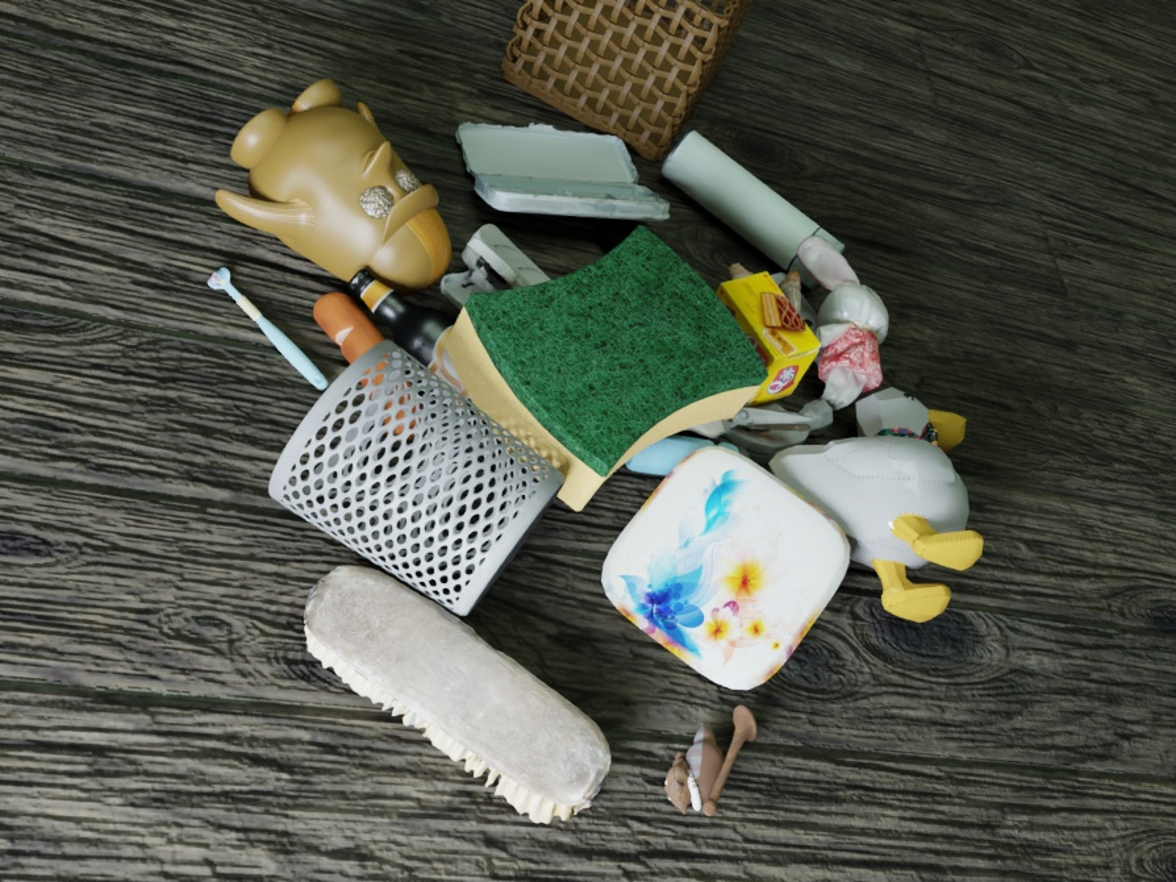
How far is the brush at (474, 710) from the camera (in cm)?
93.8
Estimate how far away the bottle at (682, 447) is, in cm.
117.8
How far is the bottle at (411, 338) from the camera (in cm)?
110.7
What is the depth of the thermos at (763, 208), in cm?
141.9
